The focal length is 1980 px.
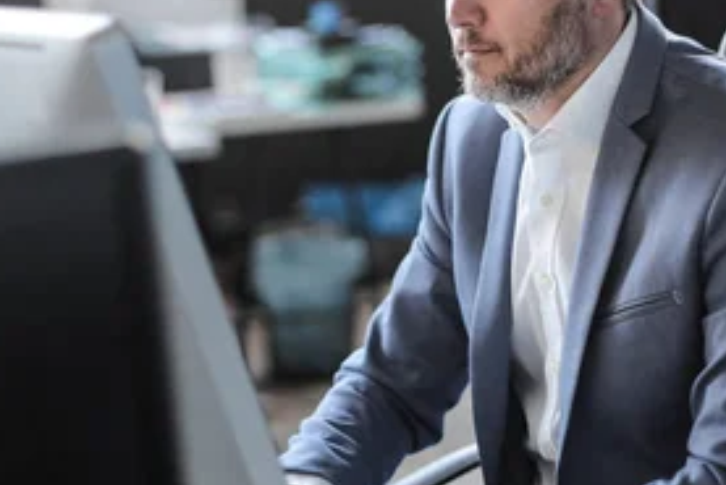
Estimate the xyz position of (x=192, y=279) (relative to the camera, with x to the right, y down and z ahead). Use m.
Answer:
(-0.09, 0.02, 1.08)

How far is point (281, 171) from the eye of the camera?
20.1 ft

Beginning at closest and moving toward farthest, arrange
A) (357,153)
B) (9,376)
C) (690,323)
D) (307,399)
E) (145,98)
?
1. (9,376)
2. (145,98)
3. (690,323)
4. (307,399)
5. (357,153)

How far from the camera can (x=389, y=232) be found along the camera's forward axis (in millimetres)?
5964

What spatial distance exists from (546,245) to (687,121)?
0.19 m

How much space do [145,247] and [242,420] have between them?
10.7 inches

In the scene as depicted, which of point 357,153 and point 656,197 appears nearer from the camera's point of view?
point 656,197

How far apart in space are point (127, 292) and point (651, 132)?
3.32 feet

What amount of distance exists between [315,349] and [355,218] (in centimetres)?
73

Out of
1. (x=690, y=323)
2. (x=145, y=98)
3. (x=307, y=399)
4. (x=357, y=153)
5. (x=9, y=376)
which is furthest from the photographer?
(x=357, y=153)

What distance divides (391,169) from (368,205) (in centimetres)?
38

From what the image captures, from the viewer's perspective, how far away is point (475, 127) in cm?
201

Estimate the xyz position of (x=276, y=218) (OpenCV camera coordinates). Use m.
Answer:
(-0.27, -0.07, 6.11)

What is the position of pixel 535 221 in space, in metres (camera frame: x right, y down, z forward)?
(0.17, -0.02, 1.89)

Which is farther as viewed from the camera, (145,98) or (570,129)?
(570,129)

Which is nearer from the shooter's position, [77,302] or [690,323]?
[77,302]

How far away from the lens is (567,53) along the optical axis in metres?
1.85

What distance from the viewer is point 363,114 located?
5082 mm

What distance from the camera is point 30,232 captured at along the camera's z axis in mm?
857

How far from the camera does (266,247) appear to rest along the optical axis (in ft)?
17.5

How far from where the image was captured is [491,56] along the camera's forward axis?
1.88m

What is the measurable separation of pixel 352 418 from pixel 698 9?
253 cm

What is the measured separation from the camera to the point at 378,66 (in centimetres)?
520
